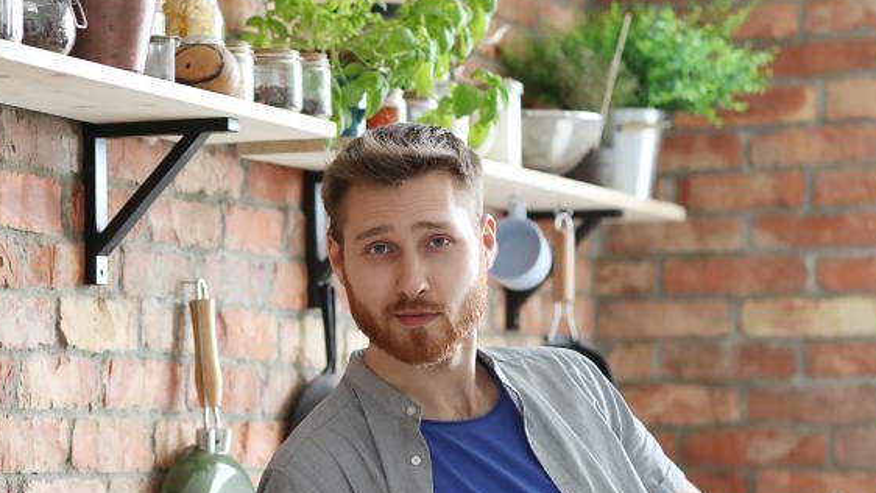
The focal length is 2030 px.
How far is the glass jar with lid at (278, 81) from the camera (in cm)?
261.3
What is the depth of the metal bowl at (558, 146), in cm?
344.9
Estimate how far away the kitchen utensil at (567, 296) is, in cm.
356.6
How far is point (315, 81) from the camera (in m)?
2.688
